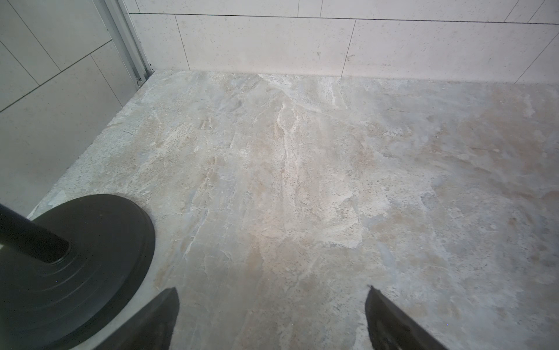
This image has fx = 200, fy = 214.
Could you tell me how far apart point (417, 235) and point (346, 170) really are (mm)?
87 mm

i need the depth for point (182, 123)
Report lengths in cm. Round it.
27 cm

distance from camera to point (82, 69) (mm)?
268 mm

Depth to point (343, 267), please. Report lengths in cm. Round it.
16 cm

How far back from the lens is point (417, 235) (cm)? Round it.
18 cm

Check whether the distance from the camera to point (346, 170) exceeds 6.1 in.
yep

